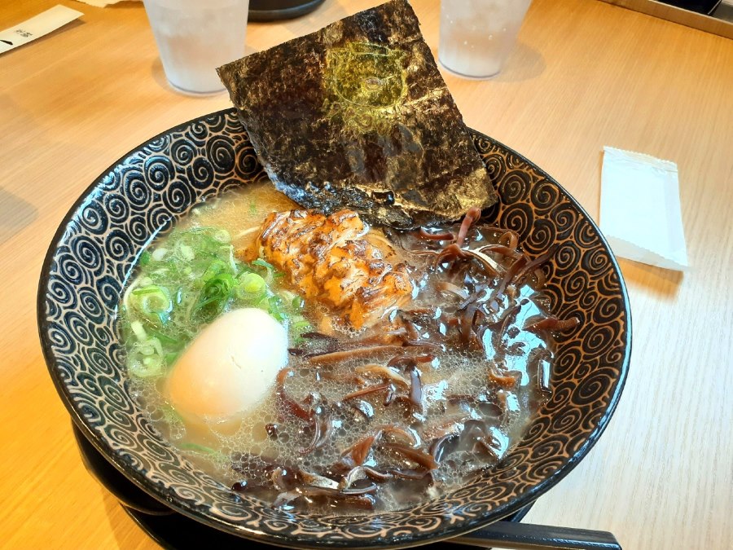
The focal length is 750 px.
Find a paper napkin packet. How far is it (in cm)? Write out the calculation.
Pixel: (643, 209)
Opposite edges: (620, 150), (664, 267)
Apparent span = sqrt((664 - 620)^2 + (267 - 150)^2) = 125 px
Real span: about 6.9 cm
Depth = focal length * real span / apparent span = 750 * 6.9 / 125 = 41.4 cm
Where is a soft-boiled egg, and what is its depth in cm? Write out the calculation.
Pixel: (229, 367)
Opposite edges: (178, 412), (278, 323)
Apparent span = sqrt((278 - 178)^2 + (412 - 323)^2) = 134 px
Real span: about 5.1 cm
Depth = focal length * real span / apparent span = 750 * 5.1 / 134 = 28.5 cm
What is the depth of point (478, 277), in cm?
34.0
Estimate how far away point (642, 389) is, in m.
0.34
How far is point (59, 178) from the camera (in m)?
0.39
